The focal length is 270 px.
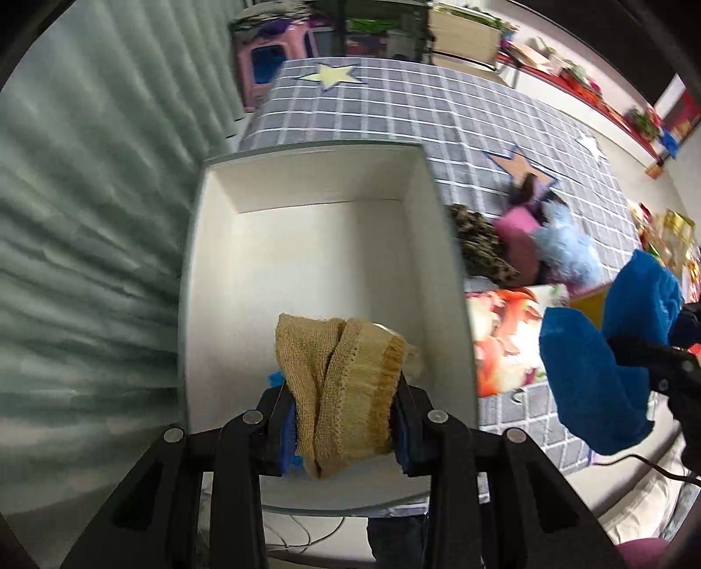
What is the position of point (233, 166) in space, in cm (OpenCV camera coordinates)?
(-10.3, -12.3, 21.4)

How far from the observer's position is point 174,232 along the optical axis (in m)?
0.72

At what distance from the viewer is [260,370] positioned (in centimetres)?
24.8

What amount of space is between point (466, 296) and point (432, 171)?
0.11 meters

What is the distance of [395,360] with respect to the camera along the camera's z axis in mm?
95

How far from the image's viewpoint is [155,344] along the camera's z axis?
21.34 inches

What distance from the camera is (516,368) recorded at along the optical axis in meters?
0.19

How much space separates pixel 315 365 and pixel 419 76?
0.55 m

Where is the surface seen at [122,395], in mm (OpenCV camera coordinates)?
(-514, 227, 433)

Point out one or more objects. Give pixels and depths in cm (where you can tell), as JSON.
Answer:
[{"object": "white box", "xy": [306, 258], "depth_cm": 27.8}, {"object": "tan knitted cloth", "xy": [339, 389], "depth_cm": 8.7}, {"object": "green curtain", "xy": [88, 218]}]

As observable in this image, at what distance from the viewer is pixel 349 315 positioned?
0.26 metres

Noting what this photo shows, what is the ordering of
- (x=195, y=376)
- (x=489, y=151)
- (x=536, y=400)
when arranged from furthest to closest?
1. (x=489, y=151)
2. (x=536, y=400)
3. (x=195, y=376)

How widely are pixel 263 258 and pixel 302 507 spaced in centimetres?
23.7

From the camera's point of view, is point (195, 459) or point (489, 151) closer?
point (195, 459)

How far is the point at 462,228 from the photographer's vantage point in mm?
250

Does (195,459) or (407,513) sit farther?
(407,513)

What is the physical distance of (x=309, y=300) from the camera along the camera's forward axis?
26.7 centimetres

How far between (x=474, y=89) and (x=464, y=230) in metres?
0.39
